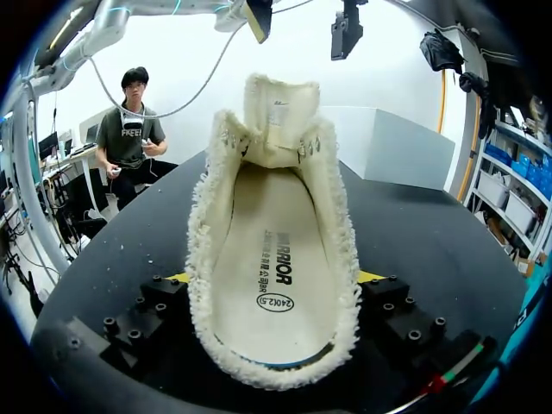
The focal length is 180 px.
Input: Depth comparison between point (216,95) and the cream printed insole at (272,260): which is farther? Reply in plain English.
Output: point (216,95)
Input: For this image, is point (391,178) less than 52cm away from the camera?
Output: yes
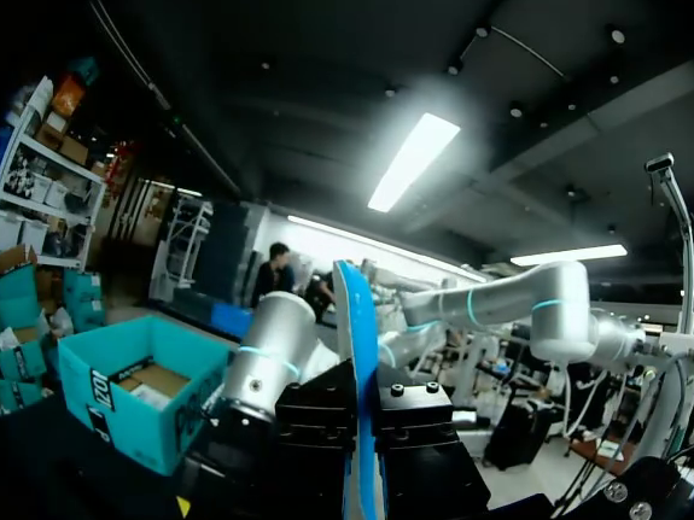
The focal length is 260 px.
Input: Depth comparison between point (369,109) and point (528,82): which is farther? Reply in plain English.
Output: point (369,109)
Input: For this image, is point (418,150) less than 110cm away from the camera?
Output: no
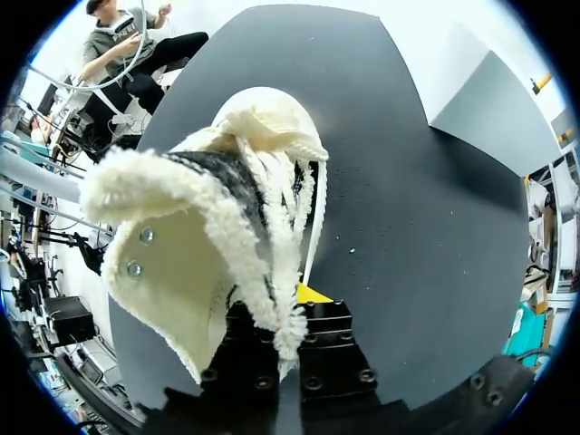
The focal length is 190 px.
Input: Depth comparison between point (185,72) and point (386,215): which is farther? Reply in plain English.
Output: point (185,72)
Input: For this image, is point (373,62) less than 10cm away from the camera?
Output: no
